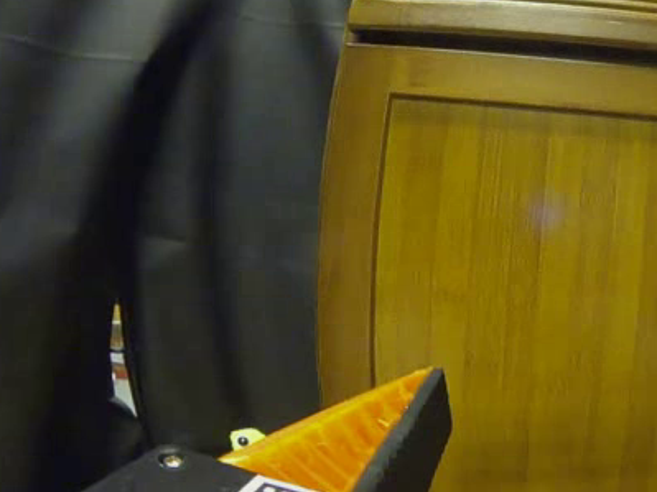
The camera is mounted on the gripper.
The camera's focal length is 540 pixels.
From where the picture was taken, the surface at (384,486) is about 10.9 centimetres away.
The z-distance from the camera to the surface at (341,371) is 29.6 centimetres.
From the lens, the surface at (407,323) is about 28.2 centimetres away.
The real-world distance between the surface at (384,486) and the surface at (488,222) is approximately 18.5 centimetres.
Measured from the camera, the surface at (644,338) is 24.1 centimetres away.
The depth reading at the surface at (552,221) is 24.9 centimetres.
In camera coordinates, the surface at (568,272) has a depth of 25.0 centimetres.
